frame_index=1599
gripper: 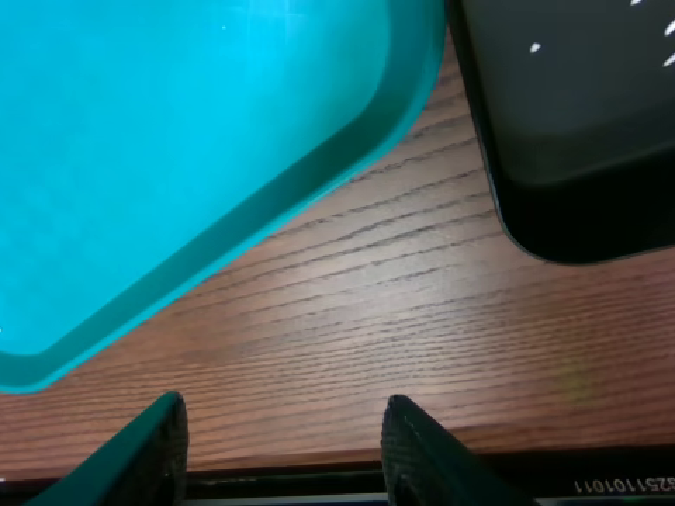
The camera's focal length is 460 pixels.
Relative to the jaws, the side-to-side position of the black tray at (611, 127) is 11.0 centimeters right.
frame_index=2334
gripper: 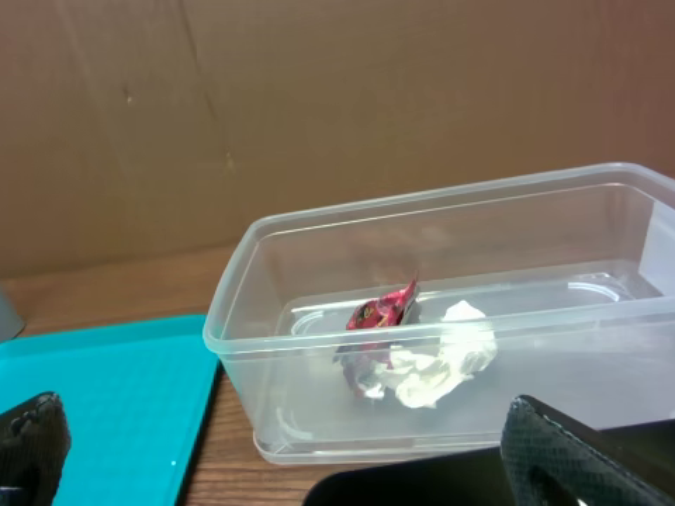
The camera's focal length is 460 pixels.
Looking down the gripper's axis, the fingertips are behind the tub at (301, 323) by 30.1 centimeters.
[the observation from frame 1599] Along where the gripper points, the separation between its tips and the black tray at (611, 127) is 8.4 centimeters.
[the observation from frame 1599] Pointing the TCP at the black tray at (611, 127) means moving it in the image up.
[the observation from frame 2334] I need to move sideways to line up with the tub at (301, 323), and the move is 1.6 centimeters right.
